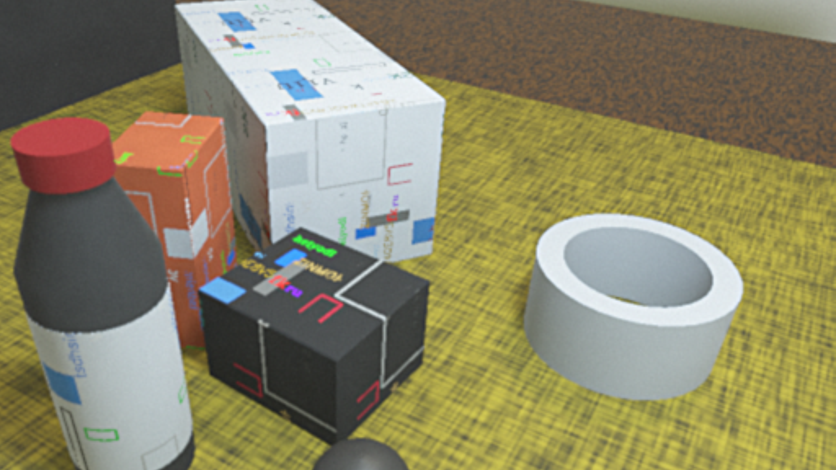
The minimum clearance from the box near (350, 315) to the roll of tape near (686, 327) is 6.2 cm.
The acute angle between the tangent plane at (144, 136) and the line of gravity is 90°.
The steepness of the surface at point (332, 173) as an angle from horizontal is 90°.
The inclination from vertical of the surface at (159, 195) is 0°.
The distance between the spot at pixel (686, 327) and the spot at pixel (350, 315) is 15.7 cm.
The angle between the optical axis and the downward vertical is 59°.
